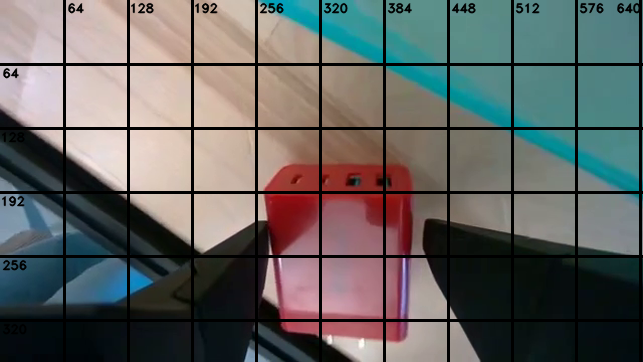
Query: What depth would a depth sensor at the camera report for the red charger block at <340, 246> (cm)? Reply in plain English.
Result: Judging by eye, the red charger block at <340, 246> is 9.9 cm from the camera.
